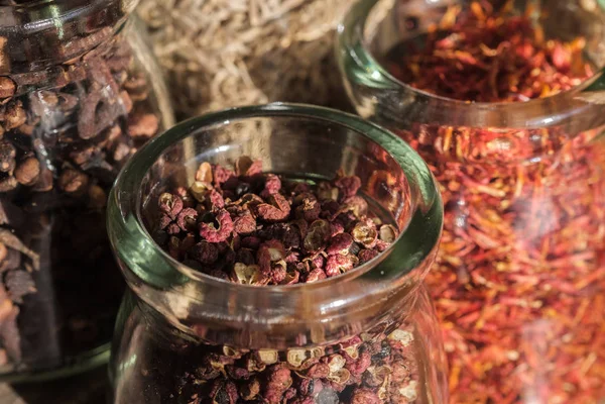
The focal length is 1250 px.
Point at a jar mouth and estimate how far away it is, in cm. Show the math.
Pixel: (289, 297)
Opposite edges: (108, 230), (441, 227)
Apparent span = sqrt((441 - 108)^2 + (230 - 227)^2) = 333 px
Physical span: about 4.9 cm
Depth = focal length * physical span / apparent span = 1250 * 4.9 / 333 = 18.4 cm
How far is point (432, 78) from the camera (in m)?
0.245
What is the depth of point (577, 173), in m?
0.223
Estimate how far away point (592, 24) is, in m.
0.257
